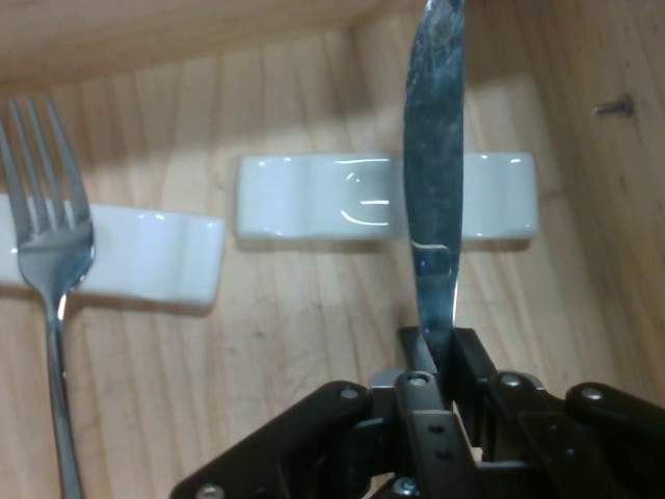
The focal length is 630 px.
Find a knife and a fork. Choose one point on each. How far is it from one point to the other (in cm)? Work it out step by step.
Knife: at (434, 177), depth ≈ 17.9 cm
Fork: at (47, 239), depth ≈ 23.4 cm
Difference across the image ≈ 13.6 cm
Depth difference = 23.4 - 17.9 = 5.5 cm
Distance = √(difference across the image² + depth difference²) = √(13.6² + 5.5²) = 14.7 cm
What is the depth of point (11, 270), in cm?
23.6
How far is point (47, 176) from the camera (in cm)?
24.1
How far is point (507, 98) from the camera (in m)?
0.259
